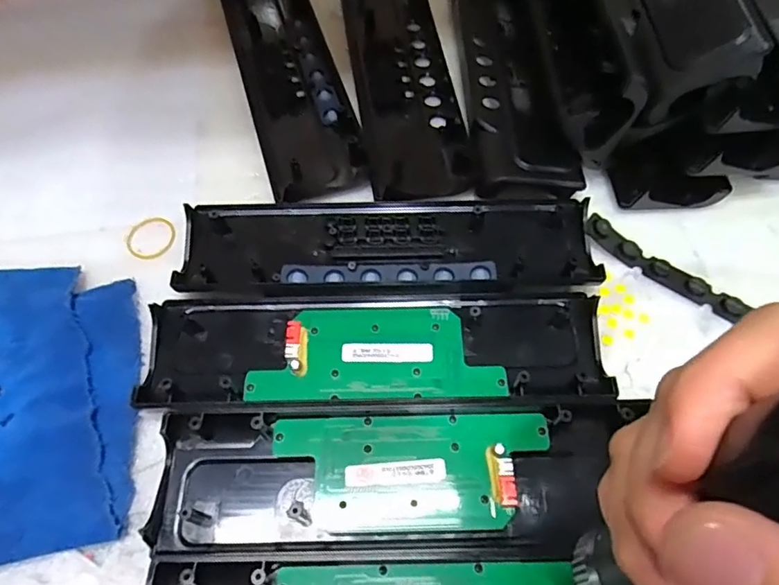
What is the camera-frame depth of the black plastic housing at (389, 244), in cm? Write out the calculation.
Edge pixels: (170, 275), (604, 269)
True span parallel to the image plane: about 26.6 cm
Span in the image = sqrt((604 - 170)^2 + (275 - 269)^2) = 434 px
Focal length: about 540 px
Distance from the camera = focal length * true span / span in the image = 540 * 26.6 / 434 = 33.1 cm
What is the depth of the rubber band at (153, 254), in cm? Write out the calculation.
Edge pixels: (125, 238), (175, 238)
True span parallel to the image plane: about 3.2 cm
Span in the image = 175 - 125 = 50 px
Distance from the camera = focal length * true span / span in the image = 540 * 3.2 / 50 = 34.6 cm
